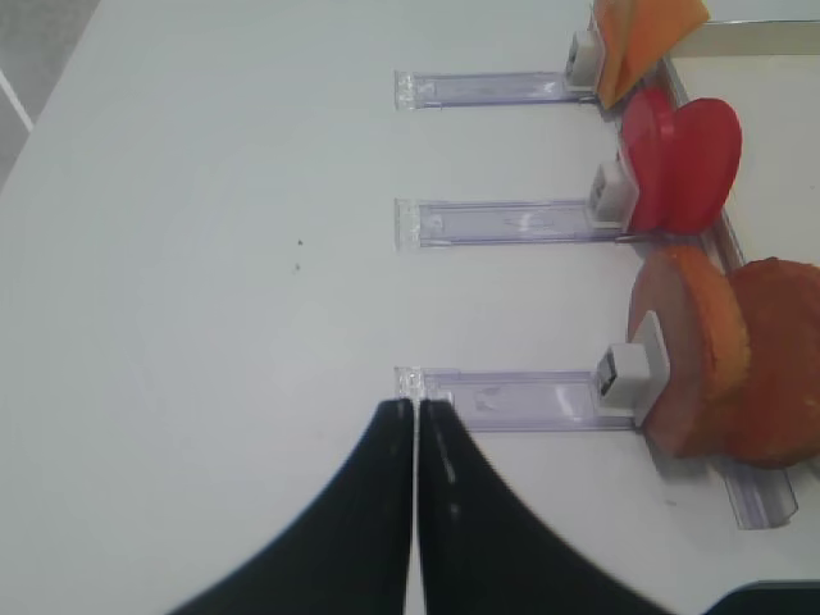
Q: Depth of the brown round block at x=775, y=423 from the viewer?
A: Relative to the camera, the brown round block at x=775, y=423 sits at a depth of 27.2 centimetres.
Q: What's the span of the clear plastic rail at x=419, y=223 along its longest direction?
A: In the real world, the longest dimension of the clear plastic rail at x=419, y=223 is about 14.2 centimetres.
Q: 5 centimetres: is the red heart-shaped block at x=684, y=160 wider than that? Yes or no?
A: yes
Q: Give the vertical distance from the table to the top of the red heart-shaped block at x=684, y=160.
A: Measured up from the table, the highest point of the red heart-shaped block at x=684, y=160 is at 8.4 centimetres.
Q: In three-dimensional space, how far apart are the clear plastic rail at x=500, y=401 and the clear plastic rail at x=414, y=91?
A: As the crow flies, the clear plastic rail at x=500, y=401 to the clear plastic rail at x=414, y=91 is 27.1 centimetres.
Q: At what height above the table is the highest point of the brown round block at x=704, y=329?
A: The top of the brown round block at x=704, y=329 is 9.8 centimetres above the table.
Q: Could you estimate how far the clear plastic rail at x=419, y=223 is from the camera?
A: The depth of the clear plastic rail at x=419, y=223 is 41.7 centimetres.
